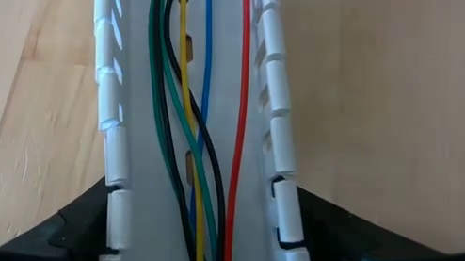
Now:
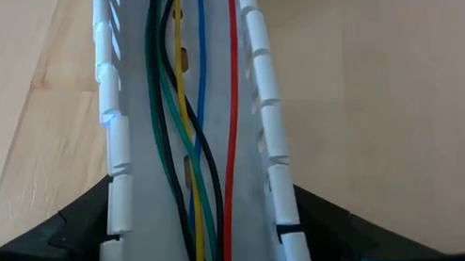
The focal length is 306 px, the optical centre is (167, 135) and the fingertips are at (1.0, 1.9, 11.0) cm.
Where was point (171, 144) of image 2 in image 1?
[174, 140]
